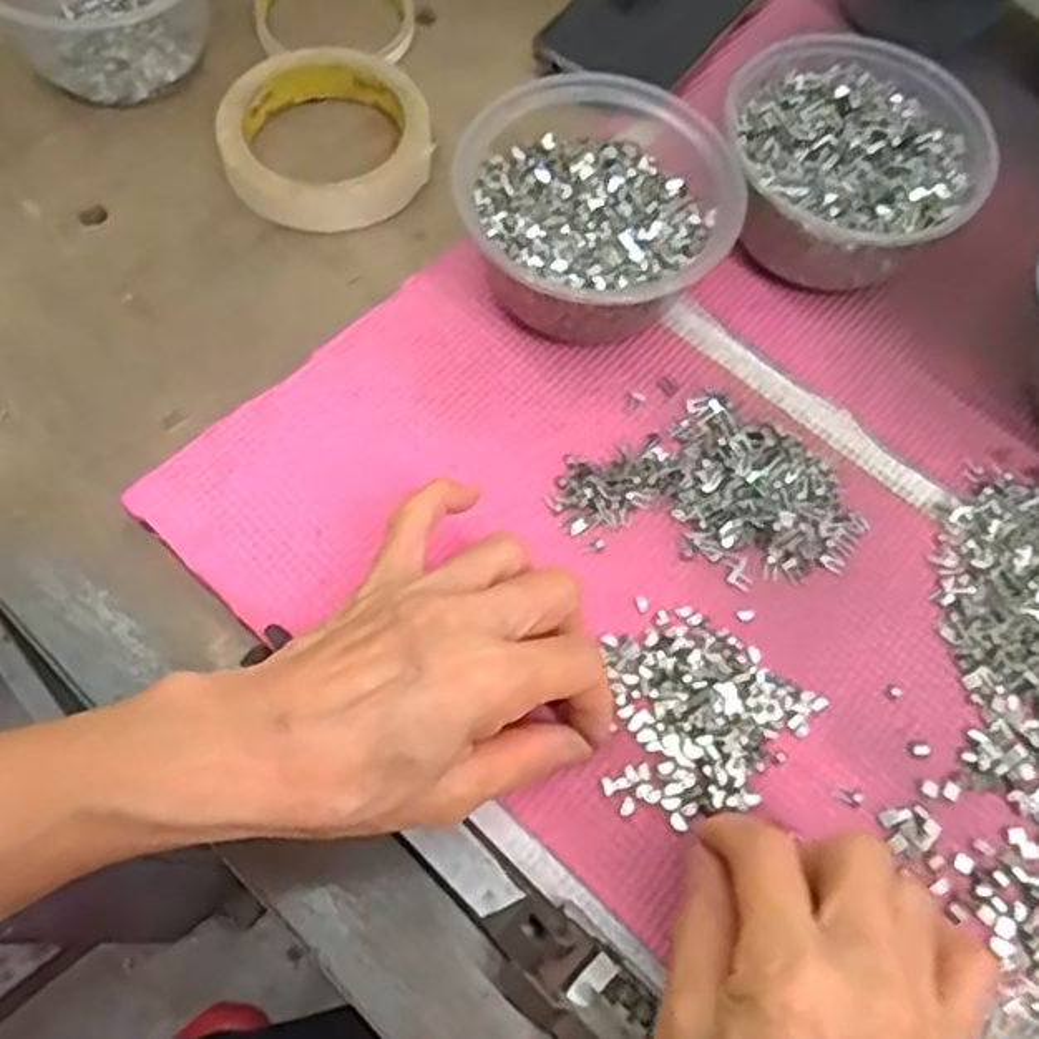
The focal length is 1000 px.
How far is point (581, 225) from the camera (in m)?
0.398
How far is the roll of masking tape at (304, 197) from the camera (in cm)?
47.8
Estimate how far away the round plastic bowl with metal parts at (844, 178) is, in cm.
45.1
